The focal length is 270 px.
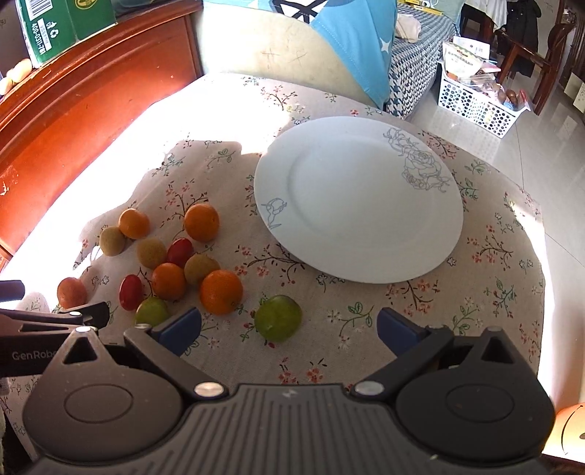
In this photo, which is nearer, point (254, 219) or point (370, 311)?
point (370, 311)

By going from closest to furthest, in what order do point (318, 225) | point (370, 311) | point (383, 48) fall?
point (370, 311) < point (318, 225) < point (383, 48)

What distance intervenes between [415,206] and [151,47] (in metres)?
0.43

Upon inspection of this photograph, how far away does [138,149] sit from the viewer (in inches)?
12.26

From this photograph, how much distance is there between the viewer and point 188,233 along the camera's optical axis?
22.3cm

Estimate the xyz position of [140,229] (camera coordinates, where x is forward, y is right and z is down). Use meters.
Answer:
(0.228, -0.138, -0.015)

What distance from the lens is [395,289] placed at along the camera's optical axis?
20.7 cm

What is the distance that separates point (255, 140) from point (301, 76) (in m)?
0.14

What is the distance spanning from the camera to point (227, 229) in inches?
9.51

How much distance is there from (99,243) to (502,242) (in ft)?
1.34

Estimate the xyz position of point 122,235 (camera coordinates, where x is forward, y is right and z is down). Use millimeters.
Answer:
(225, -158, -10)

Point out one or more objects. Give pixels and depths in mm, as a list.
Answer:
- plate [358, 199]: 247 mm

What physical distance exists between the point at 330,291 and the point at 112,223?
23.6 cm

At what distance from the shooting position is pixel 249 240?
234 millimetres

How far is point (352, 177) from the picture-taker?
261 mm

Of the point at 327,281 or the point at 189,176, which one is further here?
the point at 189,176

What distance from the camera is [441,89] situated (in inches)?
35.11

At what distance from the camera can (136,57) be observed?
283 millimetres
